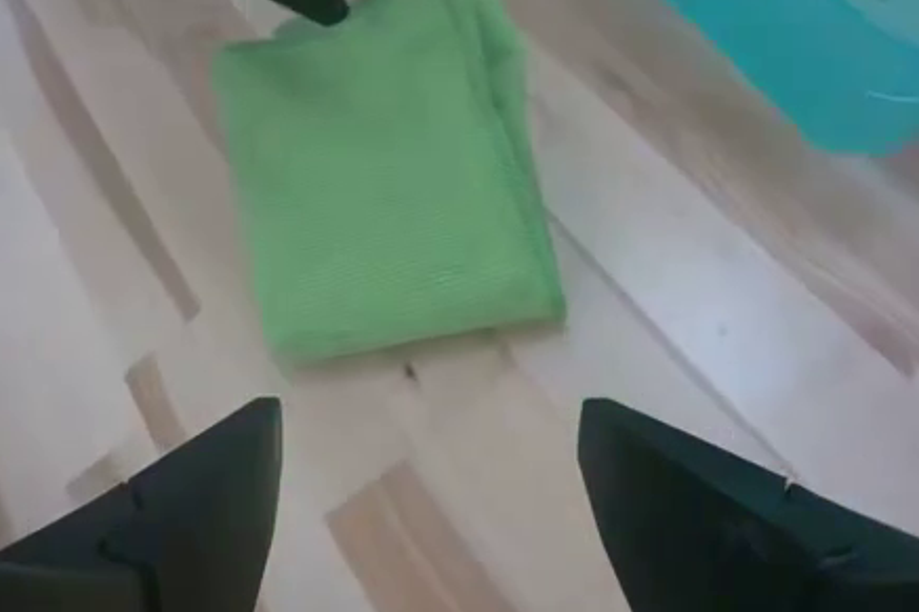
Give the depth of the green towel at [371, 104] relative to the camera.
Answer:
It's roughly 27.0 cm from the lens.
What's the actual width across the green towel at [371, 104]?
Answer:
About 11.7 cm.
